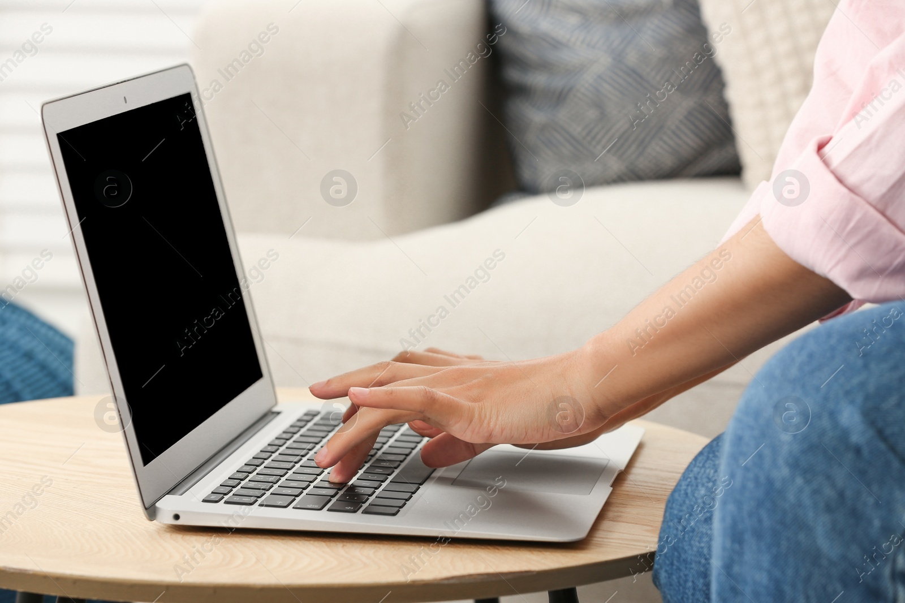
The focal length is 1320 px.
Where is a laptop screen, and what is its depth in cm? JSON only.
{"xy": [160, 267], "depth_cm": 71.4}
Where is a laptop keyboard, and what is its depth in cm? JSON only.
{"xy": [313, 485], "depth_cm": 68.3}
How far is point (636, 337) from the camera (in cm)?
65.6
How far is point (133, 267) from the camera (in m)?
0.69
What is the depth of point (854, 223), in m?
0.60
